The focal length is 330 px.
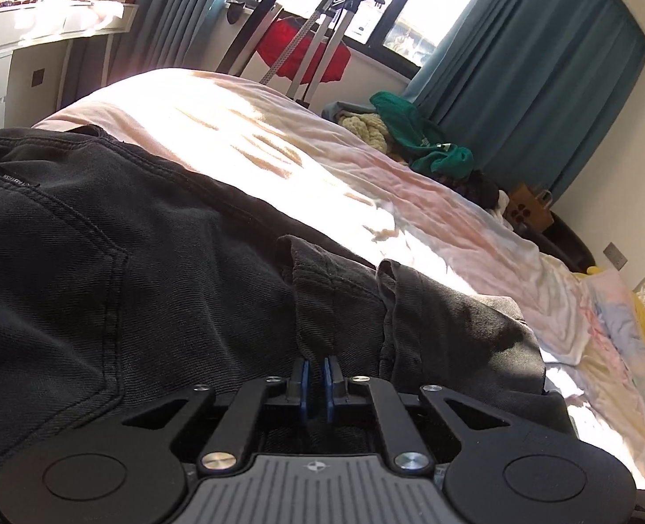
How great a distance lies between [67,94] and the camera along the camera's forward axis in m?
1.27

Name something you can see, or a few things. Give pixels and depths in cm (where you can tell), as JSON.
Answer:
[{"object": "bed", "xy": [269, 147], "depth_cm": 43.4}, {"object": "stitched back pocket", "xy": [39, 262], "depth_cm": 11.6}, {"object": "red garment", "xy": [334, 64]}]

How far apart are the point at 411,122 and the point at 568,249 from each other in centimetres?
115.2

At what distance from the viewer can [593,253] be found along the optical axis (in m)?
1.45

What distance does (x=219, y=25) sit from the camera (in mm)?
1334

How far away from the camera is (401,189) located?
586 mm

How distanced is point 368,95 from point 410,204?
52.94 inches

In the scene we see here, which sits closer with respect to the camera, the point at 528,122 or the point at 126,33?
the point at 126,33

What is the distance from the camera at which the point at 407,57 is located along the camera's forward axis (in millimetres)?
1571

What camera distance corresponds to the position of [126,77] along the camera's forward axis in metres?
1.34

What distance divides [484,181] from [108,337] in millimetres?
1591

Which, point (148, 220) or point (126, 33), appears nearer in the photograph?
point (148, 220)

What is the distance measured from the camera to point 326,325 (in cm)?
17.4

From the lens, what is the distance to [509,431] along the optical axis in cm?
6.7

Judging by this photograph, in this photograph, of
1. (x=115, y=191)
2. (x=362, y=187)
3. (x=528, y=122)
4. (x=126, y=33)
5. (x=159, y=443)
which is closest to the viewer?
(x=159, y=443)

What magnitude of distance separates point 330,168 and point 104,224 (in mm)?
384

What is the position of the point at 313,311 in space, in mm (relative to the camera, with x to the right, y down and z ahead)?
(-5, 26, 176)

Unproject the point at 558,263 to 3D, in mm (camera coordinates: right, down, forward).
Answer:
(772, -9, 881)
